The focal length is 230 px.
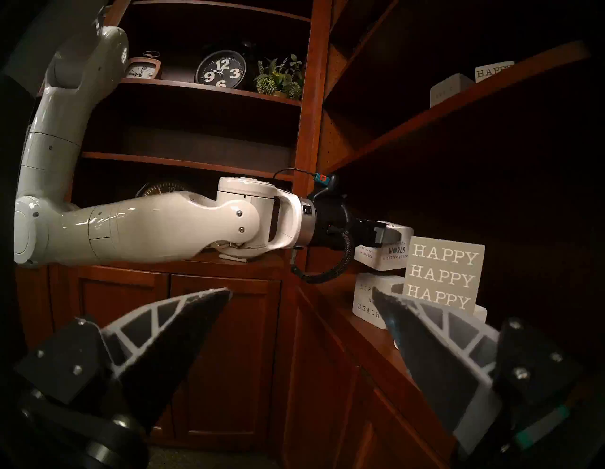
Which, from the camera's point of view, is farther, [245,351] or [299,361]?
[245,351]

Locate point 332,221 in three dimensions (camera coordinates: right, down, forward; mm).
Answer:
(48, -13, 333)

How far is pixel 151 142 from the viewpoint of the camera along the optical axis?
0.875 metres

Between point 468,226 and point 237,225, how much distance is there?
0.496 m

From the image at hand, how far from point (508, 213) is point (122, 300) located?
3.343 feet

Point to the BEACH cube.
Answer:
[370,301]

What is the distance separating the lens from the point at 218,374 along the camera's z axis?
72.0cm

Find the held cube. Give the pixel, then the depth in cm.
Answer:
(390, 251), 38.7 cm

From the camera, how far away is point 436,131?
0.885ft

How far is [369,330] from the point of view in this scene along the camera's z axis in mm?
337

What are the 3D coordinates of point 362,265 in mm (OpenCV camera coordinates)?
(215, 120, 778)

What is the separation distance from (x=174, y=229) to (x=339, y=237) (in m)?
0.216

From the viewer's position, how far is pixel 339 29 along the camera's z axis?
2.134ft

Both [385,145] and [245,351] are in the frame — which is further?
[245,351]

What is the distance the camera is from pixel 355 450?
266mm

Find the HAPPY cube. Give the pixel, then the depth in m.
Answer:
[442,271], 0.229 m

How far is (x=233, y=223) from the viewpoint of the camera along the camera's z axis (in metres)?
0.273

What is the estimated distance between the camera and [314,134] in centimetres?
70.1

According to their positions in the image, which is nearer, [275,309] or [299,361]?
[299,361]

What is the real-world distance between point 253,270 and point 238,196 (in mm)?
481
